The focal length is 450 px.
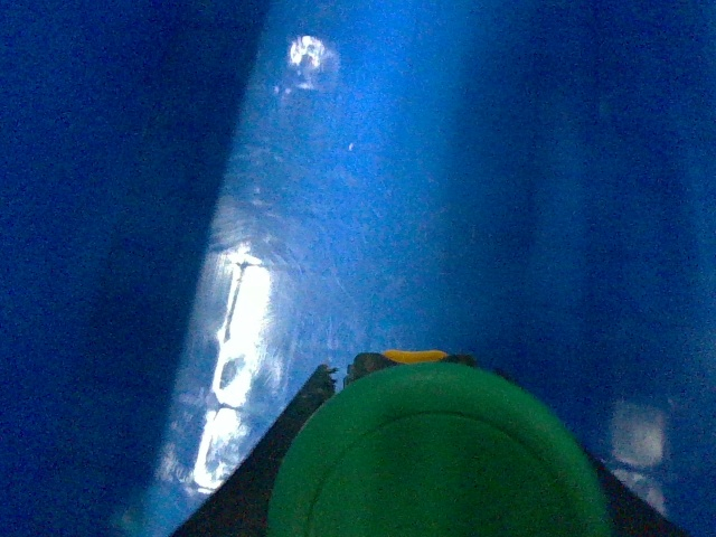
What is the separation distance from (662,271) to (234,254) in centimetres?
20.9

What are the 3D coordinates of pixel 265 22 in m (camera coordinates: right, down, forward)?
(-0.056, -0.141, 0.247)

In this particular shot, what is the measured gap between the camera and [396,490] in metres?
0.06

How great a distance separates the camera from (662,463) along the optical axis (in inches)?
7.82

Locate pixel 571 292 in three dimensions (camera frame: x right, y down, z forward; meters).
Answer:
(0.099, 0.008, 0.215)

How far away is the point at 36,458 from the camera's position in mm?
186

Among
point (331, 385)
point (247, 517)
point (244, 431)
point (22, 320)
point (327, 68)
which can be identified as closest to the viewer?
point (247, 517)

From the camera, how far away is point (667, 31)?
24.9 centimetres

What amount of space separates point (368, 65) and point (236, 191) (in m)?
0.10

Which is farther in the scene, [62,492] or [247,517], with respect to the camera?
[62,492]

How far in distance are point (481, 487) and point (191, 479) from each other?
0.18 metres

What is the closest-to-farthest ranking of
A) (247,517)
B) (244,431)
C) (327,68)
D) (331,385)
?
1. (247,517)
2. (331,385)
3. (244,431)
4. (327,68)

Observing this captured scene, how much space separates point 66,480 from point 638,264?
0.28m

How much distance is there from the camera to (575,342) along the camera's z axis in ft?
0.69

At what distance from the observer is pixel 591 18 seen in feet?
0.82

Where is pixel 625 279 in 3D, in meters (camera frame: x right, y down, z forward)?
(0.126, 0.001, 0.216)

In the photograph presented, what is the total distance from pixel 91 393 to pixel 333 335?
0.374ft

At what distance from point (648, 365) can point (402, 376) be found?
0.628ft

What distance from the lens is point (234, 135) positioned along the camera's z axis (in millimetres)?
233

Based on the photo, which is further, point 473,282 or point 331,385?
point 473,282

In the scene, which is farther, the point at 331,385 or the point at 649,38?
the point at 649,38

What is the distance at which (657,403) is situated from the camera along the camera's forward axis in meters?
0.20

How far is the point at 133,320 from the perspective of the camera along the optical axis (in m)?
0.21
